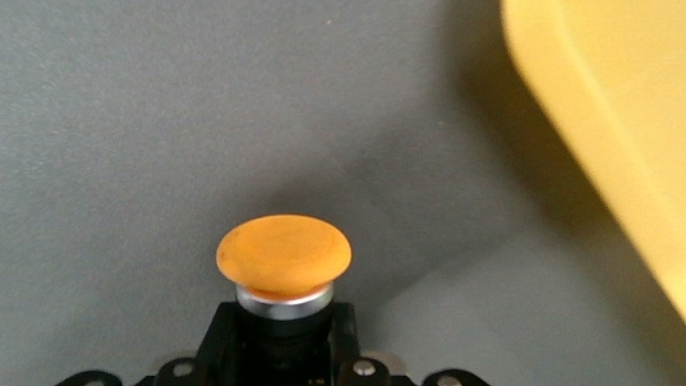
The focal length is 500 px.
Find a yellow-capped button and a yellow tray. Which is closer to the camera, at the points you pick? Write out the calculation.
Yellow-capped button: pixel (282, 253), depth ≈ 13.9 cm
Yellow tray: pixel (624, 84), depth ≈ 16.4 cm
Compare the depths: 13.9 < 16.4
Closer: yellow-capped button
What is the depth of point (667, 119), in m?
0.170
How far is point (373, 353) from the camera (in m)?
0.177
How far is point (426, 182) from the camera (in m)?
0.171
